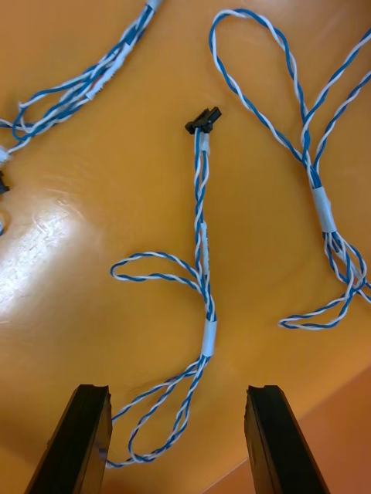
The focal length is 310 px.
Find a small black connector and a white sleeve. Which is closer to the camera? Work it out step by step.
Small black connector: at (202, 120), depth ≈ 10.8 cm
White sleeve: at (209, 337), depth ≈ 14.4 cm
Comparison: 10.8 < 14.4
Closer: small black connector
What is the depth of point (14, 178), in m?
0.123
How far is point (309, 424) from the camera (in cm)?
16.3
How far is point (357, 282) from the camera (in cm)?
13.5
